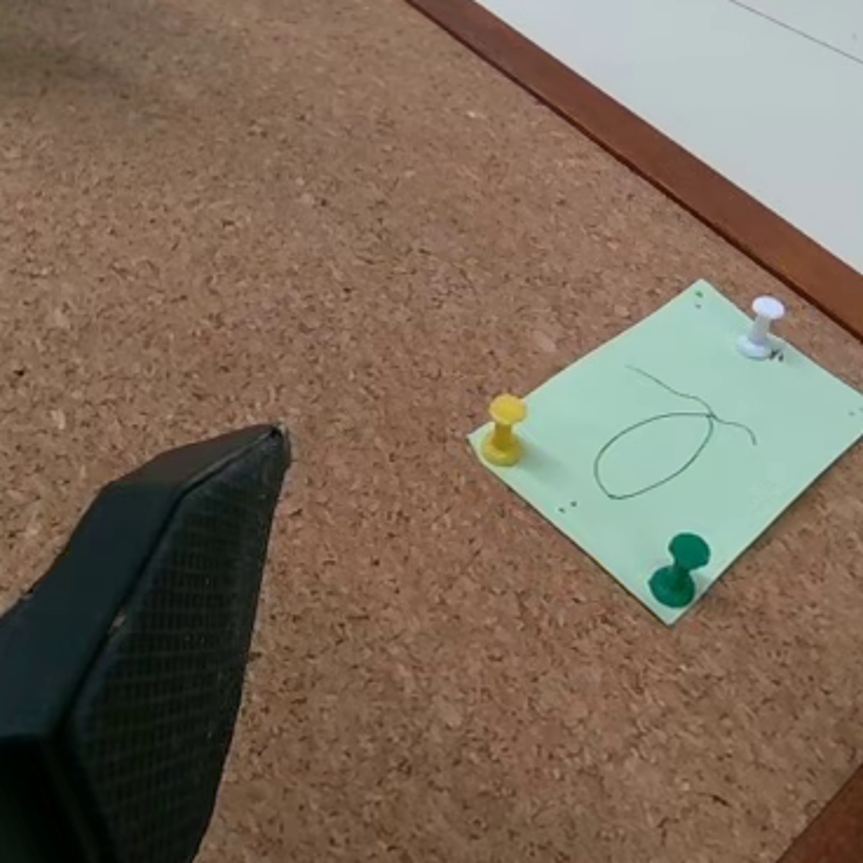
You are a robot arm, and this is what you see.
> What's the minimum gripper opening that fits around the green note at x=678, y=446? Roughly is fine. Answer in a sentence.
My estimate is 2 in.
